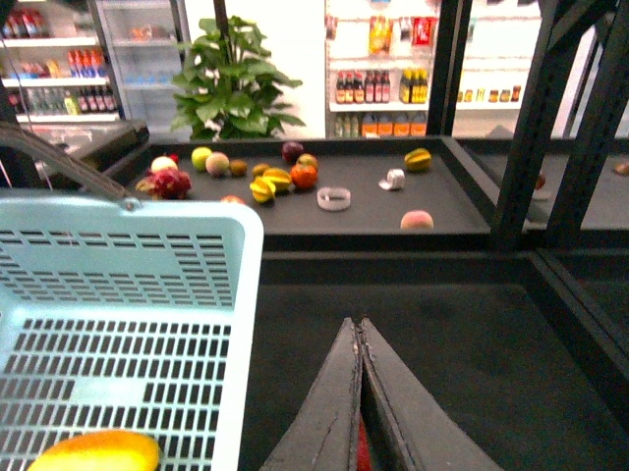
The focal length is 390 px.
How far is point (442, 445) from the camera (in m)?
0.060
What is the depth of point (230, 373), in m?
0.300
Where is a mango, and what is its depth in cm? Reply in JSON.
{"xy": [98, 450], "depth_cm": 38.4}
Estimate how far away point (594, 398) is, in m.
0.600
